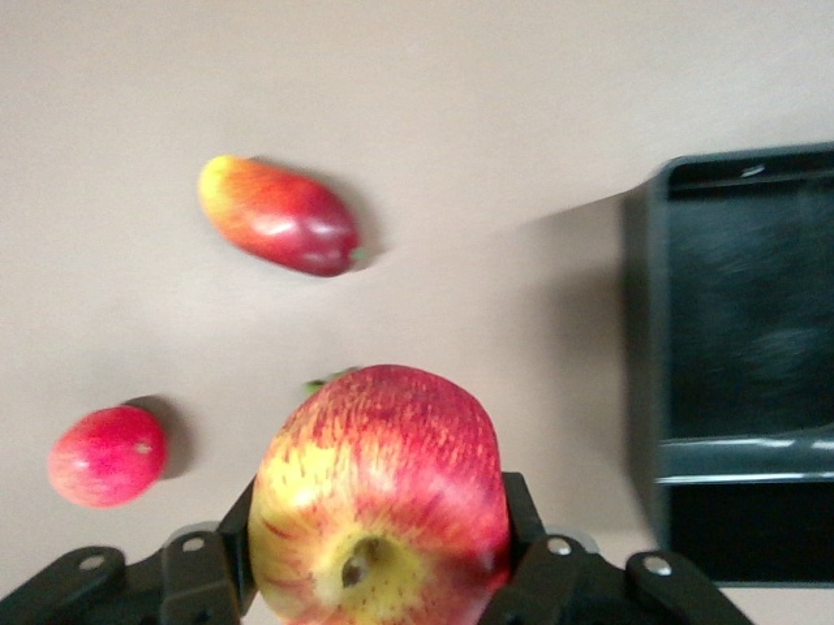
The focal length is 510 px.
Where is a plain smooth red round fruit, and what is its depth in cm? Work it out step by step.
Position in the image: (108, 453)
Opposite edges: (75, 423), (144, 492)
Span in pixels = sqrt((144 - 75)^2 + (492 - 423)^2) = 98 px
True span ≈ 7.4 cm
Distance from the camera = focal length * true span / span in pixels = 510 * 7.4 / 98 = 38.5 cm
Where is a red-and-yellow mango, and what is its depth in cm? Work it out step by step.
Position in the image: (276, 215)
Opposite edges: (199, 184), (363, 247)
Span in pixels = sqrt((363 - 199)^2 + (247 - 184)^2) = 176 px
True span ≈ 12.0 cm
Distance from the camera = focal length * true span / span in pixels = 510 * 12.0 / 176 = 34.8 cm
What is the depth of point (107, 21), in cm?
37.3
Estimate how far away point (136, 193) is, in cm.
39.3
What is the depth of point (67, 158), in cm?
39.5
